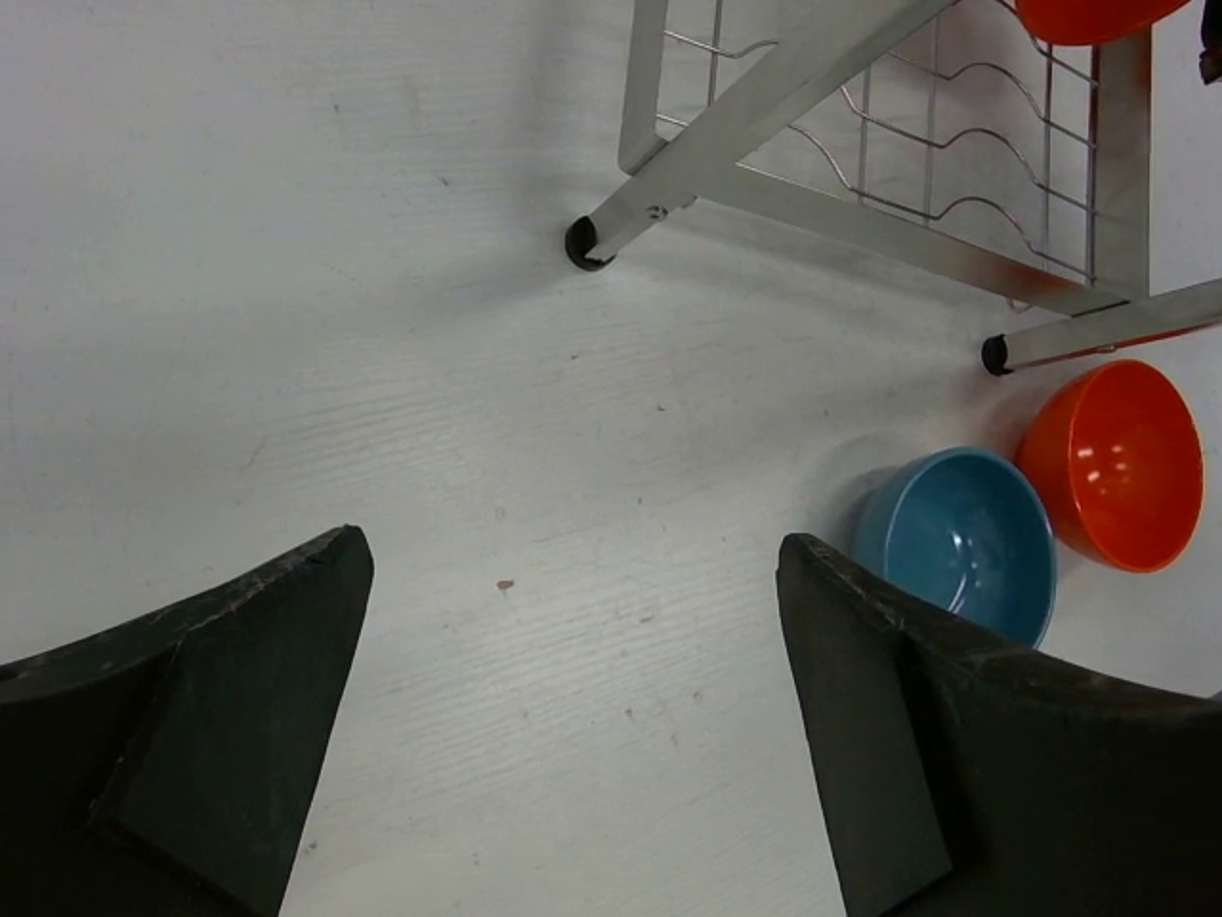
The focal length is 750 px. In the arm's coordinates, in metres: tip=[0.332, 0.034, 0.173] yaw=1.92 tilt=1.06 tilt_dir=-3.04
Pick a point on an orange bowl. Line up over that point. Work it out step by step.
Orange bowl: at (1110, 453)
Where the gripper would land: (422, 551)
Offset right in the image ~ 0.384 m
Offset up in the image ~ 0.057 m
Image right, in the arm's axes = (cos(yaw), sin(yaw)) = (cos(1.92), sin(1.92)) = (-0.342, 0.940)
Image up, in the arm's axes = (-sin(yaw), cos(yaw)) = (-0.940, -0.342)
Move = offset right * image right + offset up * image up = 0.384 * (-0.342, 0.940) + 0.057 * (-0.940, -0.342) = (-0.185, 0.341) m
Target = tip + move = (0.332, 0.034) + (-0.185, 0.341) = (0.147, 0.375) m
Distance to move = sqrt((-0.185)**2 + 0.341**2) = 0.388 m
Lined up before the move (within 0.02 m)? 0.388 >= 0.02, so no
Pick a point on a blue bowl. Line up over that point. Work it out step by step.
Blue bowl: at (957, 533)
Where the gripper would land: (422, 551)
Offset right in the image ~ 0.281 m
Offset up in the image ~ 0.011 m
Image right, in the arm's axes = (cos(yaw), sin(yaw)) = (cos(1.92), sin(1.92)) = (-0.342, 0.940)
Image up, in the arm's axes = (-sin(yaw), cos(yaw)) = (-0.940, -0.342)
Move = offset right * image right + offset up * image up = 0.281 * (-0.342, 0.940) + 0.011 * (-0.940, -0.342) = (-0.106, 0.260) m
Target = tip + move = (0.332, 0.034) + (-0.106, 0.260) = (0.226, 0.294) m
Distance to move = sqrt((-0.106)**2 + 0.260**2) = 0.281 m
Lined up before the move (within 0.02 m)? 0.281 >= 0.02, so no
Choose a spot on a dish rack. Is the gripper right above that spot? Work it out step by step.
Dish rack: at (913, 132)
Where the gripper would land: (422, 551)
Offset right in the image ~ 0.263 m
Offset up in the image ~ 0.235 m
Image right, in the arm's axes = (cos(yaw), sin(yaw)) = (cos(1.92), sin(1.92)) = (-0.342, 0.940)
Image up, in the arm's axes = (-sin(yaw), cos(yaw)) = (-0.940, -0.342)
Move = offset right * image right + offset up * image up = 0.263 * (-0.342, 0.940) + 0.235 * (-0.940, -0.342) = (-0.311, 0.167) m
Target = tip + move = (0.332, 0.034) + (-0.311, 0.167) = (0.021, 0.201) m
Distance to move = sqrt((-0.311)**2 + 0.167**2) = 0.353 m
Lined up (within 0.02 m)? 0.353 >= 0.02, so no
